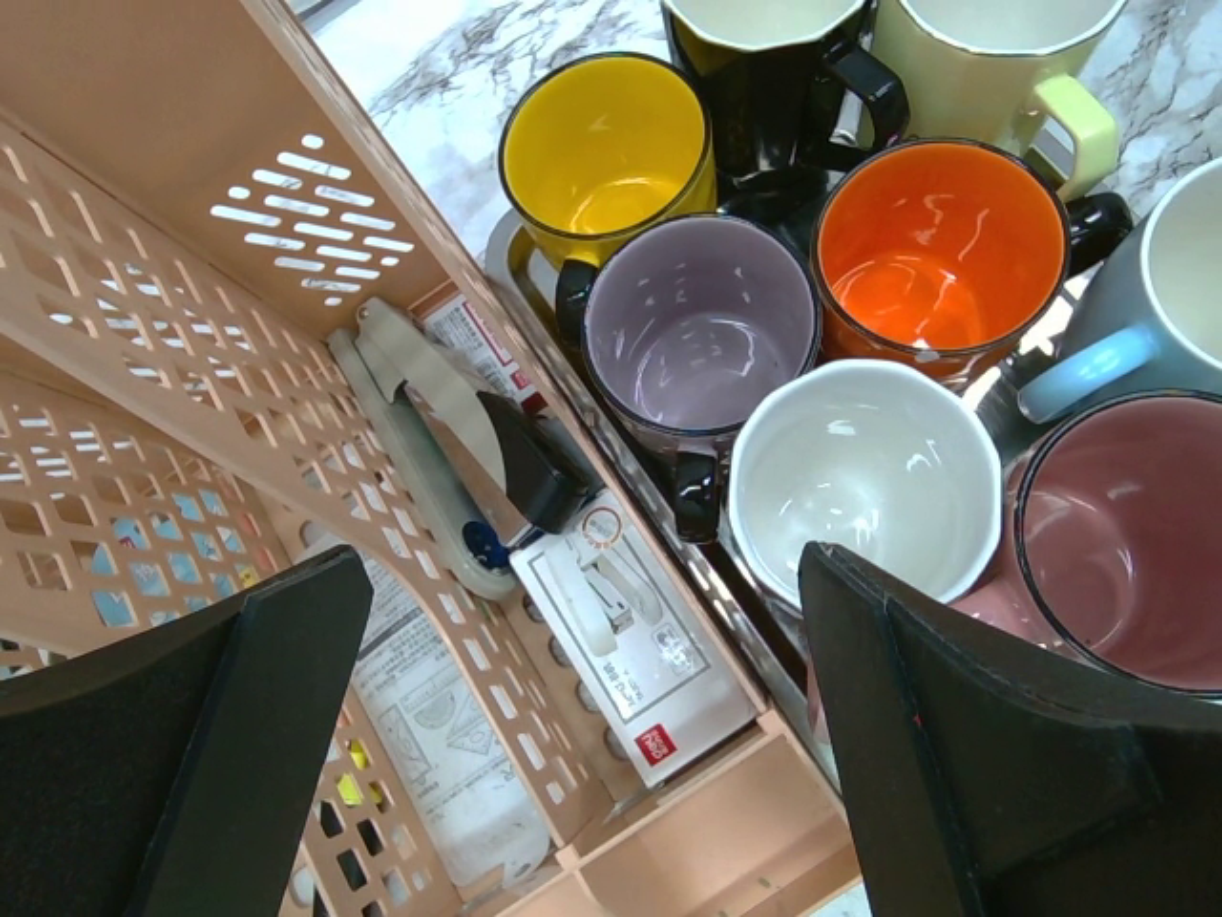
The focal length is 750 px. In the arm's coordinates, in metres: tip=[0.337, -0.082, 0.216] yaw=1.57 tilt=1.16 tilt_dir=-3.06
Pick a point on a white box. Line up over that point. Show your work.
White box: pixel (669, 696)
Where the gripper would land: (671, 622)
Offset right in the picture ≈ -0.002 m
Offset up in the picture ≈ -0.028 m
Picture right, in the arm's axes = (cos(yaw), sin(yaw)) = (cos(1.57), sin(1.57)) = (0.001, 1.000)
Picture up, in the arm's axes = (-sin(yaw), cos(yaw)) = (-1.000, 0.001)
Move = offset right * picture right + offset up * picture up = -0.002 * (0.001, 1.000) + (-0.028) * (-1.000, 0.001) = (0.028, -0.002) m
New position = tip + move = (0.337, -0.082) + (0.028, -0.002) = (0.365, -0.084) m
Distance to move = sqrt(0.028^2 + (-0.002)^2) = 0.028 m
Lined up before moving (within 0.02 m)? 0.028 >= 0.02, so no
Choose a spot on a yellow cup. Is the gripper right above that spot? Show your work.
Yellow cup: pixel (608, 138)
Where the gripper would land: (671, 622)
Offset right in the picture ≈ -0.022 m
Offset up in the picture ≈ 0.222 m
Picture right, in the arm's axes = (cos(yaw), sin(yaw)) = (cos(1.57), sin(1.57)) = (0.001, 1.000)
Picture up, in the arm's axes = (-sin(yaw), cos(yaw)) = (-1.000, 0.001)
Move = offset right * picture right + offset up * picture up = -0.022 * (0.001, 1.000) + 0.222 * (-1.000, 0.001) = (-0.222, -0.022) m
New position = tip + move = (0.337, -0.082) + (-0.222, -0.022) = (0.115, -0.104) m
Distance to move = sqrt((-0.222)^2 + (-0.022)^2) = 0.223 m
Lined up (within 0.02 m)? 0.223 >= 0.02, so no
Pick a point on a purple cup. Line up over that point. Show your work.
Purple cup: pixel (701, 323)
Where the gripper would land: (671, 622)
Offset right in the picture ≈ 0.016 m
Offset up in the picture ≈ 0.139 m
Picture right, in the arm's axes = (cos(yaw), sin(yaw)) = (cos(1.57), sin(1.57)) = (0.001, 1.000)
Picture up, in the arm's axes = (-sin(yaw), cos(yaw)) = (-1.000, 0.001)
Move = offset right * picture right + offset up * picture up = 0.016 * (0.001, 1.000) + 0.139 * (-1.000, 0.001) = (-0.139, 0.016) m
New position = tip + move = (0.337, -0.082) + (-0.139, 0.016) = (0.198, -0.066) m
Distance to move = sqrt((-0.139)^2 + 0.016^2) = 0.140 m
Lined up before moving (within 0.02 m)? 0.140 >= 0.02, so no
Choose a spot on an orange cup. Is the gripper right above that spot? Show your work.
Orange cup: pixel (940, 253)
Where the gripper would land: (671, 622)
Offset right in the picture ≈ 0.122 m
Offset up in the picture ≈ 0.157 m
Picture right, in the arm's axes = (cos(yaw), sin(yaw)) = (cos(1.57), sin(1.57)) = (0.001, 1.000)
Picture up, in the arm's axes = (-sin(yaw), cos(yaw)) = (-1.000, 0.001)
Move = offset right * picture right + offset up * picture up = 0.122 * (0.001, 1.000) + 0.157 * (-1.000, 0.001) = (-0.157, 0.122) m
New position = tip + move = (0.337, -0.082) + (-0.157, 0.122) = (0.180, 0.040) m
Distance to move = sqrt((-0.157)^2 + 0.122^2) = 0.199 m
Lined up (within 0.02 m)? 0.199 >= 0.02, so no
